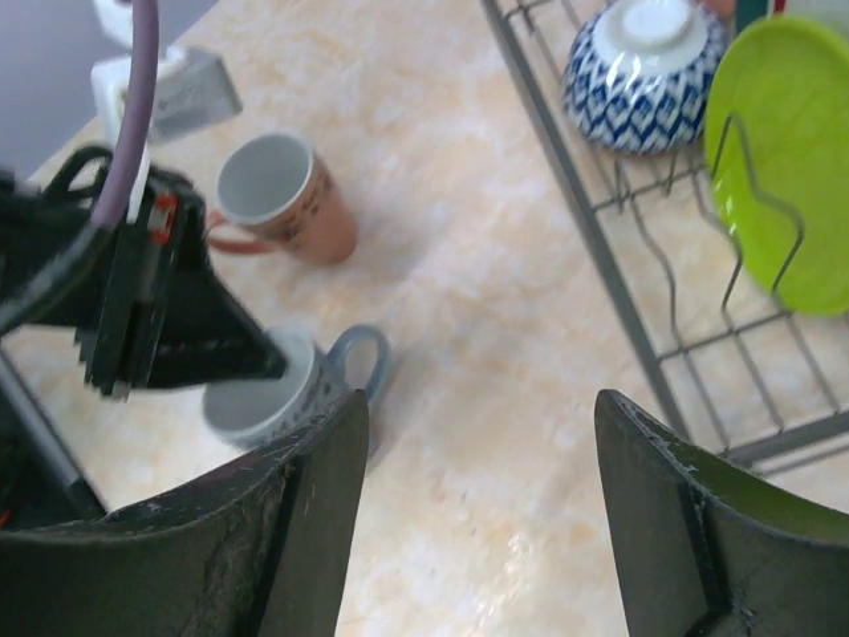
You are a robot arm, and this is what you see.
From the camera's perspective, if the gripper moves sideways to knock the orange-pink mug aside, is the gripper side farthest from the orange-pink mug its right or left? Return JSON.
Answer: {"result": "right"}
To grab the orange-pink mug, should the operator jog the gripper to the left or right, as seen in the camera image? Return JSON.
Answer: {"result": "left"}
